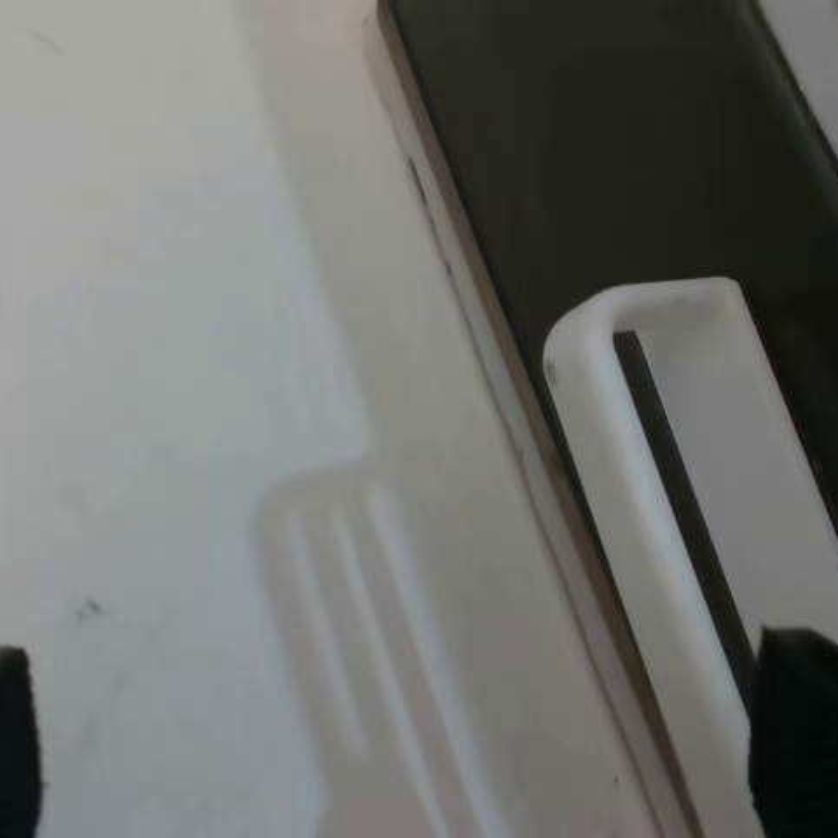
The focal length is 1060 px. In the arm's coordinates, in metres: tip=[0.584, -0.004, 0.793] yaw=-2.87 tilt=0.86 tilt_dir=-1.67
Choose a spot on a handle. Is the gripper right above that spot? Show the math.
Handle: at (783, 559)
Going straight down, the gripper lands at: (219, 739)
Offset right in the picture ≈ 0.074 m
Offset up in the picture ≈ 0.025 m
Picture right, in the arm's axes = (cos(yaw), sin(yaw)) = (cos(-2.87), sin(-2.87)) = (-0.963, -0.268)
Picture up, in the arm's axes = (-sin(yaw), cos(yaw)) = (0.268, -0.963)
Move = offset right × picture right + offset up × picture up = 0.074 × (-0.963, -0.268) + 0.025 × (0.268, -0.963) = (-0.065, -0.044) m
Target = tip + move = (0.584, -0.004) + (-0.065, -0.044) = (0.519, -0.048) m
Distance to move = √((-0.065)² + (-0.044)²) = 0.078 m
Lined up (within 0.02 m)? 0.078 ≥ 0.02, so no
